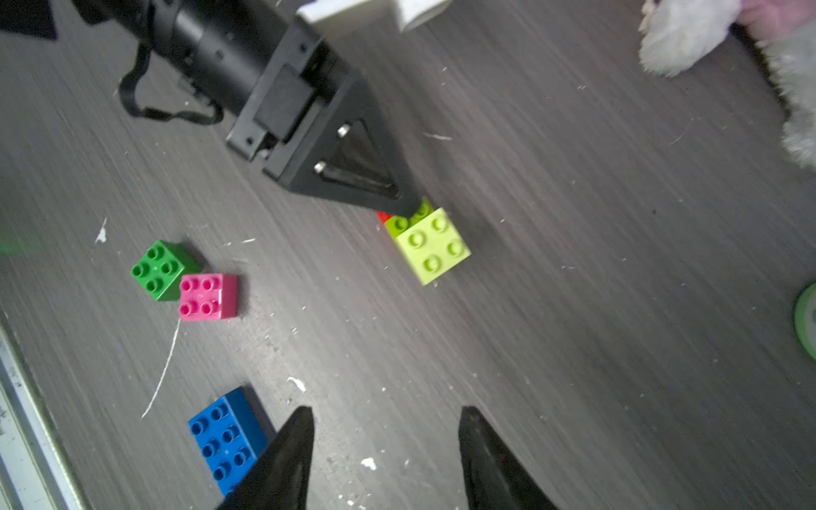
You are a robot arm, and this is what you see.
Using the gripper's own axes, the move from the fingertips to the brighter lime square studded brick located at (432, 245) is two centimetres to the right, two centimetres up and nine centimetres forward.
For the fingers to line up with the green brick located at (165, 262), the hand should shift seventeen centimetres to the left.
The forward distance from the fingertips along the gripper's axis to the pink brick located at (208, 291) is eleven centimetres.
